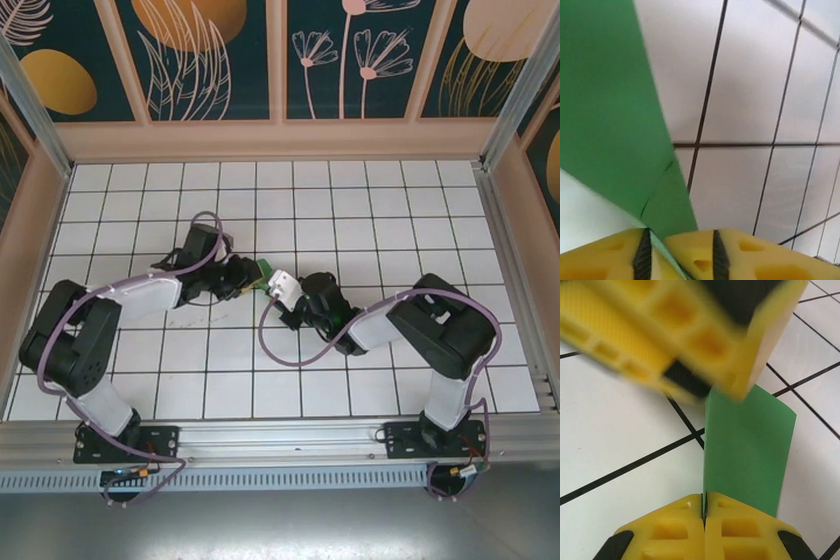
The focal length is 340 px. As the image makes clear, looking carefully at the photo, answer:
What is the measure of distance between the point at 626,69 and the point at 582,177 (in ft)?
0.164

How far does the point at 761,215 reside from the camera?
294 millimetres

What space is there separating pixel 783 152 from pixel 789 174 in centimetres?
3.2

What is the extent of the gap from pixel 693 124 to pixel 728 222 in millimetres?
94

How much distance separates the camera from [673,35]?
0.163 meters

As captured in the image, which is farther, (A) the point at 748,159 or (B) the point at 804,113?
(B) the point at 804,113

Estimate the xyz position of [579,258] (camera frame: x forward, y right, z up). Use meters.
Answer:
(0.073, -0.026, -0.026)

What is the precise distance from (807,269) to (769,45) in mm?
191

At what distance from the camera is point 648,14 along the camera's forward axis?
5.82 inches

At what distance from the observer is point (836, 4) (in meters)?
0.316

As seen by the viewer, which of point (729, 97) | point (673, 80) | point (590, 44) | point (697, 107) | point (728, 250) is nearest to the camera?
point (728, 250)

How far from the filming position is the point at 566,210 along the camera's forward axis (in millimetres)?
140

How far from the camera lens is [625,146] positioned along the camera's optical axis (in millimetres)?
154

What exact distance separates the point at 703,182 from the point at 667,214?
3.6 cm

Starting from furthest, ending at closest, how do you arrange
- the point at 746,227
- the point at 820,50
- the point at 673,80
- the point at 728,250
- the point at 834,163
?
the point at 834,163
the point at 820,50
the point at 746,227
the point at 673,80
the point at 728,250

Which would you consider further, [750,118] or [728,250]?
[750,118]

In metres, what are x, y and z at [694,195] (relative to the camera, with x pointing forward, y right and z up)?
(0.210, -0.003, -0.033)

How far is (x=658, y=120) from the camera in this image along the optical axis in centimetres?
16.8

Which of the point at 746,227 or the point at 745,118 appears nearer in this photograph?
the point at 745,118

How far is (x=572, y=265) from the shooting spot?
2.81 inches

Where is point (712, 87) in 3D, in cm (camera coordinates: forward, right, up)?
(19.7, 0.7, 3.1)

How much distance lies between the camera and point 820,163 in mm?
382

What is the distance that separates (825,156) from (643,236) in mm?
342
